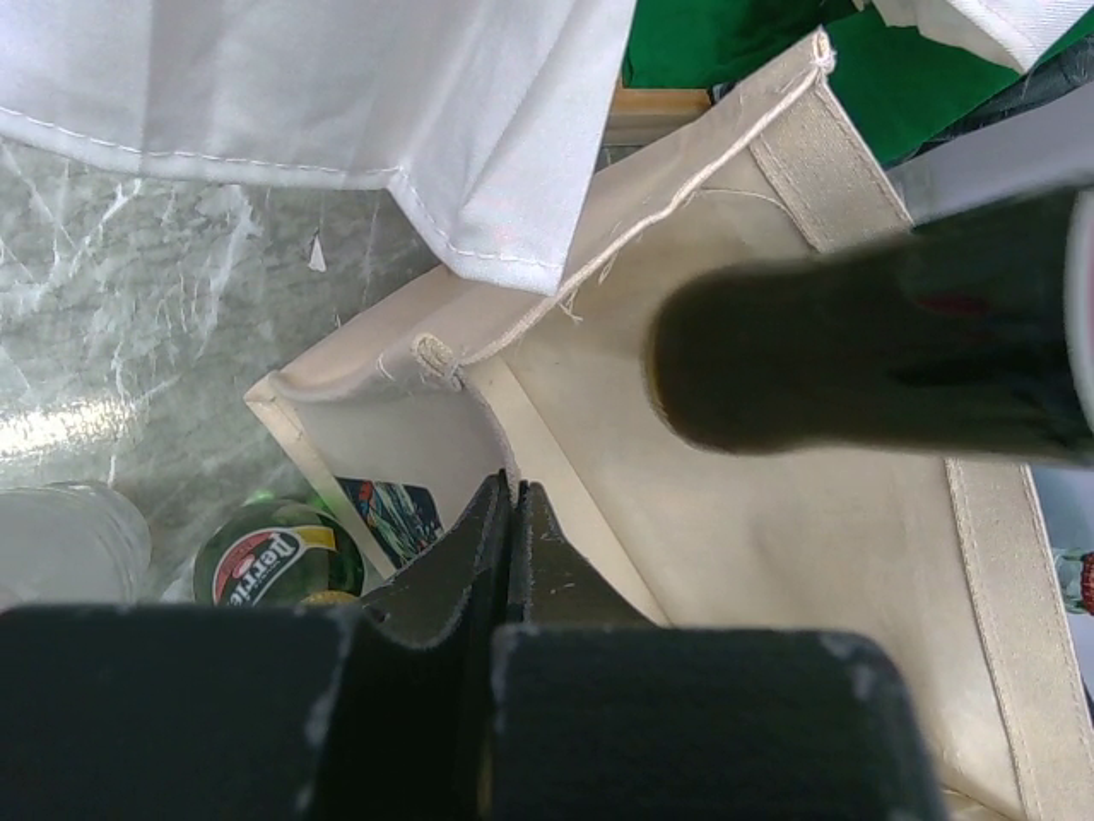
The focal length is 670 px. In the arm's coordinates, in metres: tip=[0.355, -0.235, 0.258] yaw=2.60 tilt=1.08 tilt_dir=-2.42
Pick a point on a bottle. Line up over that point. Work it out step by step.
Bottle: at (282, 551)
Where the gripper would land: (313, 492)
Offset right in the picture ≈ -0.032 m
Offset up in the picture ≈ -0.021 m
Picture right, in the arm's axes = (cos(yaw), sin(yaw)) = (cos(2.60), sin(2.60)) = (-0.857, 0.516)
Picture up, in the arm's axes = (-sin(yaw), cos(yaw)) = (-0.516, -0.857)
Move = offset right * picture right + offset up * picture up = -0.032 * (-0.857, 0.516) + (-0.021) * (-0.516, -0.857) = (0.038, 0.001) m
New position = tip + move = (0.355, -0.235) + (0.038, 0.001) = (0.393, -0.234) m
Length of the move = sqrt(0.038^2 + 0.001^2) = 0.038 m
Lined up to begin with (within 0.02 m)? 0.038 >= 0.02, so no
